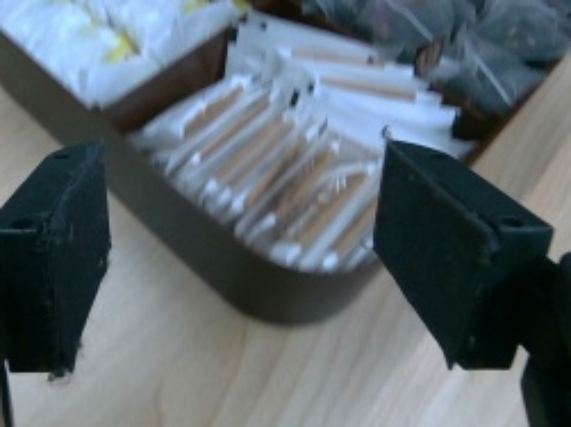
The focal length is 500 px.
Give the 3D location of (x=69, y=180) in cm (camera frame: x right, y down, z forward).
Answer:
(-3.9, -0.6, 8.3)

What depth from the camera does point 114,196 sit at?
9.20 inches

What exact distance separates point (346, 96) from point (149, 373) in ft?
0.479

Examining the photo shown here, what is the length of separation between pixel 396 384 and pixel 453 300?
143 mm

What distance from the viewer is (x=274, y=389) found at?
0.678 ft

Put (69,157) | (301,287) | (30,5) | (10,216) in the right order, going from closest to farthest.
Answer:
1. (10,216)
2. (69,157)
3. (301,287)
4. (30,5)

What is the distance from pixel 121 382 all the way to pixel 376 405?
0.342ft

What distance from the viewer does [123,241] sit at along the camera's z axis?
0.225m

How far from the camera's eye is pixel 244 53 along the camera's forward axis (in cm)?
24.3

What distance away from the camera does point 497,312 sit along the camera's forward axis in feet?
0.273

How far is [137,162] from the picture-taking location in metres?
0.187

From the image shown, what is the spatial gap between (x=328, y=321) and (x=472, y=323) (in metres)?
0.145

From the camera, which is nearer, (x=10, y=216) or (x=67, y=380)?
(x=10, y=216)

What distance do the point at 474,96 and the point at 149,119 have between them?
0.147 m

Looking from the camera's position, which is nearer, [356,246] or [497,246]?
[497,246]

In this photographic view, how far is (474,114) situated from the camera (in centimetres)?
22.9

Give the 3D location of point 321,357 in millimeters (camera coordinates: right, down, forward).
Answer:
(14, 61, 217)

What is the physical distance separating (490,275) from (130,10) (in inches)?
9.44

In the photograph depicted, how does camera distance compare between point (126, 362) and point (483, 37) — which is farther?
point (483, 37)

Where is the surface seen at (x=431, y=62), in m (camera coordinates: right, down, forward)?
(0.066, -0.070, 0.235)

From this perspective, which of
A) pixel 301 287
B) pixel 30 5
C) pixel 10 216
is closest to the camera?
pixel 10 216

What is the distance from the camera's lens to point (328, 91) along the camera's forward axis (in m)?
0.223

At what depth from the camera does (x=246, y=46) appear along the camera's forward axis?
240mm
